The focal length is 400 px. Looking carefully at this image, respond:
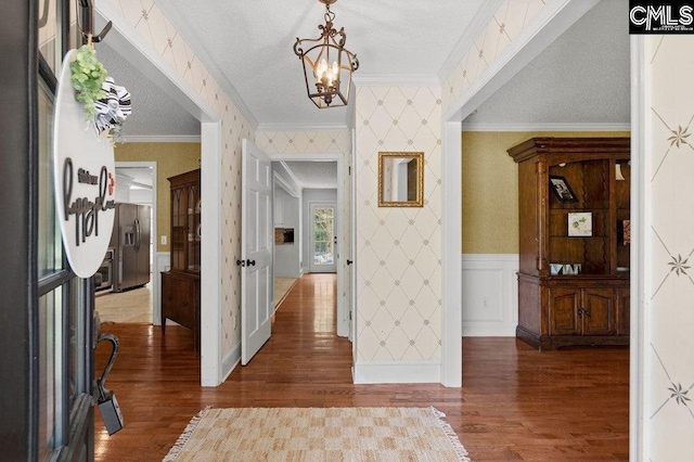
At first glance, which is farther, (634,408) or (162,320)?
(162,320)

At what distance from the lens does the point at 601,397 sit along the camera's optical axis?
285 centimetres

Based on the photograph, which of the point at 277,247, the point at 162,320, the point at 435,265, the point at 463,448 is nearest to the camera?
the point at 463,448

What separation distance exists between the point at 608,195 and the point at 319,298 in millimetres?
4537

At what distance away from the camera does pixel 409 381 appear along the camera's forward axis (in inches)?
123

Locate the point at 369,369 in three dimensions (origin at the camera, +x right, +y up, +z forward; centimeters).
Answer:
(17, -107, 313)

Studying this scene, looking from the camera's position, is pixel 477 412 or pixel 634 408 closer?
pixel 634 408

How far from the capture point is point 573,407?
2701mm

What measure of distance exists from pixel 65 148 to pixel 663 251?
1274 millimetres

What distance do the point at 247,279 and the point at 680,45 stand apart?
10.5ft

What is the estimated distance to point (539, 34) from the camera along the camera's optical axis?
5.74 ft

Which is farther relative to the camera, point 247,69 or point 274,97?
point 274,97

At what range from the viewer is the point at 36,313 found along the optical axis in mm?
543

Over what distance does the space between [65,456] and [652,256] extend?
4.43 feet

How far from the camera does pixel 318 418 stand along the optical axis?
8.36 feet

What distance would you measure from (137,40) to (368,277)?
212 centimetres

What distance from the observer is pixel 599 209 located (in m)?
4.17

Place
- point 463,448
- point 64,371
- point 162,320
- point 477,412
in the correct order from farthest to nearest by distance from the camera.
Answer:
point 162,320 > point 477,412 > point 463,448 > point 64,371

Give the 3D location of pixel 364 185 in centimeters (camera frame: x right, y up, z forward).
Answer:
(14, 35, 316)

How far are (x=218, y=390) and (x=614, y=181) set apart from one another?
4080mm

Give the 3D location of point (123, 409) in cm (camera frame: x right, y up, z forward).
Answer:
(-147, -117, 266)

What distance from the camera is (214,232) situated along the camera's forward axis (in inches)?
122

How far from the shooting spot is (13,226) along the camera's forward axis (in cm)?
51
